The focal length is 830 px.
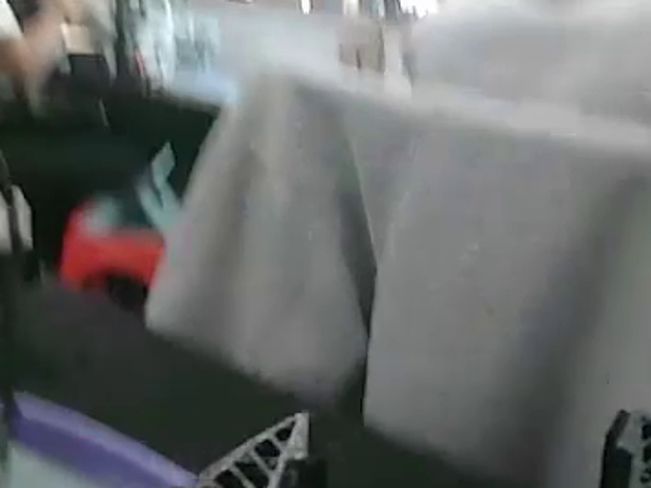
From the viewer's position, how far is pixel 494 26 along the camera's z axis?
777 millimetres

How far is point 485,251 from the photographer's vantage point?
0.586 meters

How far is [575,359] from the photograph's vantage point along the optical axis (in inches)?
22.31

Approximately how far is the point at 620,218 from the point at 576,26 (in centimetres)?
25.4

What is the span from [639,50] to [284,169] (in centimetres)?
31.3

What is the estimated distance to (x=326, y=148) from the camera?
667 millimetres

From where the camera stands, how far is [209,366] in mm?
656

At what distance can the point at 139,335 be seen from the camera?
0.695 meters

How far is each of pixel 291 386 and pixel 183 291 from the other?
0.123 m

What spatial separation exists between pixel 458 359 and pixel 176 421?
0.204m

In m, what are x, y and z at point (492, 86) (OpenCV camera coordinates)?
(0.155, -0.146, 0.766)

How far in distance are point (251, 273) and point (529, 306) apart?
23.9 cm

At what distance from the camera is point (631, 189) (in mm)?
544

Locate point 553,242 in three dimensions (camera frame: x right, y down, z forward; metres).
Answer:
(0.157, -0.002, 0.564)

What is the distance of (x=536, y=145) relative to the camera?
1.874 feet

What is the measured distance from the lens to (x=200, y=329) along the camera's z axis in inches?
27.55

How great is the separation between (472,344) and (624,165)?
0.164m

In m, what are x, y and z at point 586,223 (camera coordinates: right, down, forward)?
(0.178, -0.014, 0.555)
